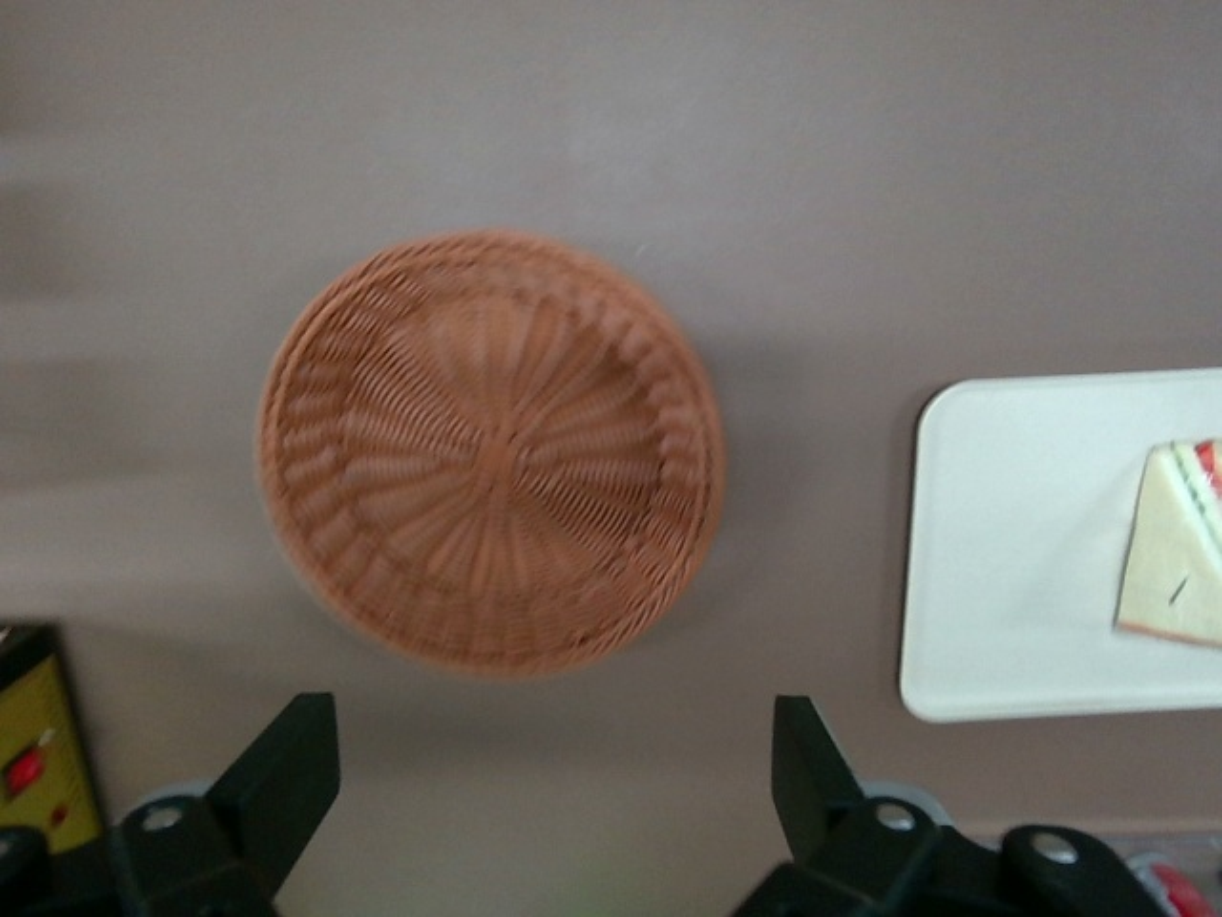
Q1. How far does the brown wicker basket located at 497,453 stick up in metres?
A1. 0.058

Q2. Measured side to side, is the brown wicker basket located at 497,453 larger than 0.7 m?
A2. No.

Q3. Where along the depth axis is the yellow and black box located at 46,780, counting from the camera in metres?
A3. 0.546

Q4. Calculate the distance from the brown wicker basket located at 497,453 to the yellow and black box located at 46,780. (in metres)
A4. 0.418

